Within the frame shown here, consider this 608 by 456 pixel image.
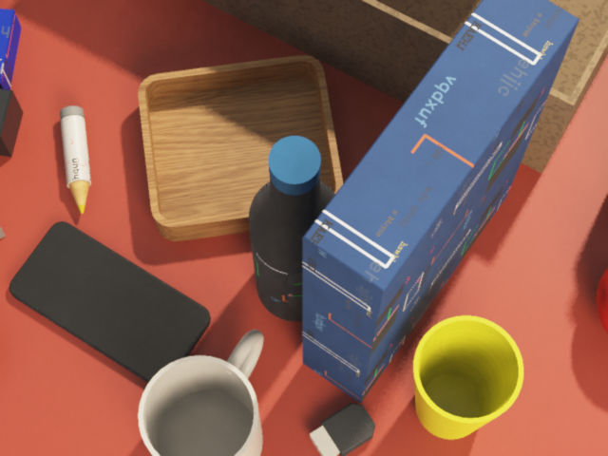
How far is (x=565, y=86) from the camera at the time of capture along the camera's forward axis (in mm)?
991

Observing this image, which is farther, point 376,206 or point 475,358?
point 475,358

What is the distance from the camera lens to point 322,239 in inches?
26.08

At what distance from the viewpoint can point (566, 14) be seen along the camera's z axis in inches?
27.89

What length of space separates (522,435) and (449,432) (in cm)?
7.1

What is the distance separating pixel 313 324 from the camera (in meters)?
0.802

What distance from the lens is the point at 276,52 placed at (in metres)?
1.005

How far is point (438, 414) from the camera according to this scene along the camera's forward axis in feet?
2.629

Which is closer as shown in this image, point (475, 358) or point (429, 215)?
point (429, 215)

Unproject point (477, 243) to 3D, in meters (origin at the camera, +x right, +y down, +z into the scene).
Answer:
(0.130, 0.012, 0.950)

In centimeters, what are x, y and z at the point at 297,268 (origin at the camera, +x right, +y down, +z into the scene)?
(-0.4, 2.6, 81.2)

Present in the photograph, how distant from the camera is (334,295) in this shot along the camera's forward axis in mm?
717

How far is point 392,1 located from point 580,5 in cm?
15.1

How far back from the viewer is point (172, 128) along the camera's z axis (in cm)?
97.9

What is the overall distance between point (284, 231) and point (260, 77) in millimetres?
238

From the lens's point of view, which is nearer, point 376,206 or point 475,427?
point 376,206

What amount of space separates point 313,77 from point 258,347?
23.1cm
